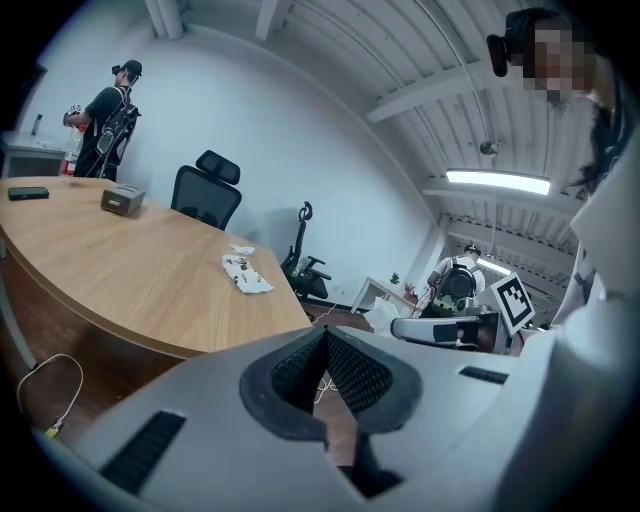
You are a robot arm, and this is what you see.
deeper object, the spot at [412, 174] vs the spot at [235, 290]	spot at [412, 174]
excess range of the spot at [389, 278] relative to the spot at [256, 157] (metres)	1.7
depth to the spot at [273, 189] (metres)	1.6
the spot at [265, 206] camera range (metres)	1.6
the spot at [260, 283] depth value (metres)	0.4
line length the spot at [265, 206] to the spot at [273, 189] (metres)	0.2
